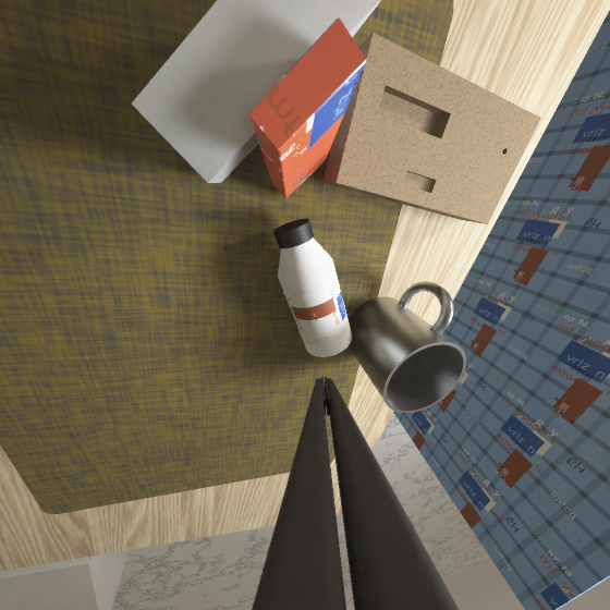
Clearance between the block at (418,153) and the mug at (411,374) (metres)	0.061m
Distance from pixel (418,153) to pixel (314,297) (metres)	0.136m
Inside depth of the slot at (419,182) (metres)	0.004m
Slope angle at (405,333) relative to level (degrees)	90°
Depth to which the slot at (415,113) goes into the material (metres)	0.008m
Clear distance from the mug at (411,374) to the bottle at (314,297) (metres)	0.009m
